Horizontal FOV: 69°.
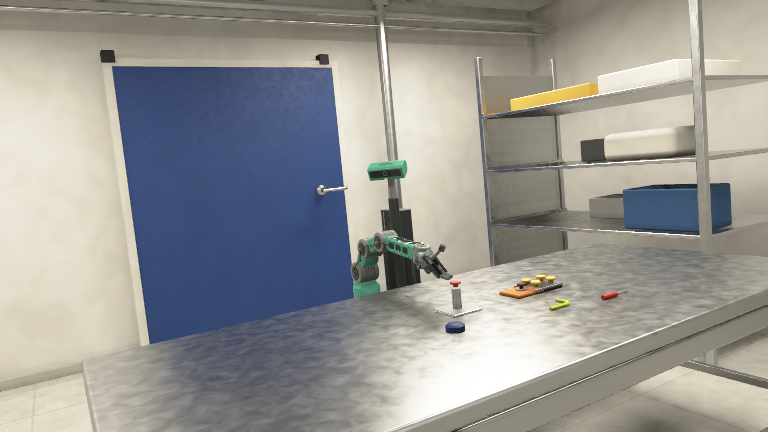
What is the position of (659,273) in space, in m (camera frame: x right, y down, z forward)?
(1.218, 0.254, 2.485)

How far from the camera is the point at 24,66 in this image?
441.9 centimetres

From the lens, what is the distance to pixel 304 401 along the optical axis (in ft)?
4.799

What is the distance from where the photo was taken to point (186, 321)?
496.5 cm

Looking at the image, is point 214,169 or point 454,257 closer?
point 214,169

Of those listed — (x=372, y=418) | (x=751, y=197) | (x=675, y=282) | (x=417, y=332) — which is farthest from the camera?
(x=751, y=197)

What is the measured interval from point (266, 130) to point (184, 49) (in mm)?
998

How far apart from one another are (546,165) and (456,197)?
1.972 metres

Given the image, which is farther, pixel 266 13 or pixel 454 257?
pixel 454 257

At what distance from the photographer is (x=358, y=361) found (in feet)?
5.663

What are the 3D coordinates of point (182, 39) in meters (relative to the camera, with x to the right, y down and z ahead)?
(-1.797, -1.574, 5.015)

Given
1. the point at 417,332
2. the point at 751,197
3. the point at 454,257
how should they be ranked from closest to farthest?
the point at 417,332 < the point at 751,197 < the point at 454,257

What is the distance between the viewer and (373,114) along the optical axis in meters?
6.029

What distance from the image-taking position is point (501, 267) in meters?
2.951

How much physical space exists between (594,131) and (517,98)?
2121 mm

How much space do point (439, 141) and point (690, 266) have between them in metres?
4.139

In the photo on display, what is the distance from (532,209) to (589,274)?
2.826 m

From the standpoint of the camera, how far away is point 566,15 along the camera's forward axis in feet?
21.924

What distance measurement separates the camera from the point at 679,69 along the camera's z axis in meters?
3.541

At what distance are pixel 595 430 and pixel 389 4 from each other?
15.728ft

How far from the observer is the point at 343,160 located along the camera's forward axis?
571.7 cm

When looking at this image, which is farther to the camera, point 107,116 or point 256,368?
point 107,116

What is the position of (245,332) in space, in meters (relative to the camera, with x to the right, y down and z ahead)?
(-0.536, 0.451, 2.175)
